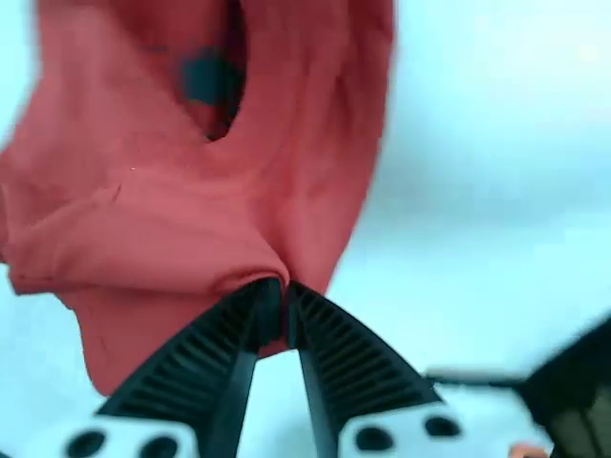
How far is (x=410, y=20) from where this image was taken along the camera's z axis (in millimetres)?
184

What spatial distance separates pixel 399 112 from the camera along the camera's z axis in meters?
0.200

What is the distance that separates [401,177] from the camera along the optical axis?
8.37 inches

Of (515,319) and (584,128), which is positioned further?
(515,319)

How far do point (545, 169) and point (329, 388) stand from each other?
176 millimetres

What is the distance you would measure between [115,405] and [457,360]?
0.730 feet

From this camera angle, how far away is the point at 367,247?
0.229m

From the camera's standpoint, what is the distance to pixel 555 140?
0.670 feet

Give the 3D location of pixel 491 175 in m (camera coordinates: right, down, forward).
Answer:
(0.091, -0.027, 0.211)

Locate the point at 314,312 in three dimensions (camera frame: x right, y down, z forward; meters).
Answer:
(0.003, 0.022, 0.115)

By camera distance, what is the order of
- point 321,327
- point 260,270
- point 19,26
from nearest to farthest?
point 321,327 → point 260,270 → point 19,26

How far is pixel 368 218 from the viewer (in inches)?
8.74

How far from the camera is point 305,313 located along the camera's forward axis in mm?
114

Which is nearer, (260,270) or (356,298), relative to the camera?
(260,270)

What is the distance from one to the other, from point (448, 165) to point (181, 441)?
0.584 ft

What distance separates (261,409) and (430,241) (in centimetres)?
15.2

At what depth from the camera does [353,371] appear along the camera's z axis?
92 millimetres

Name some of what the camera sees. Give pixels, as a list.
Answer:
- red shirt (192,211)
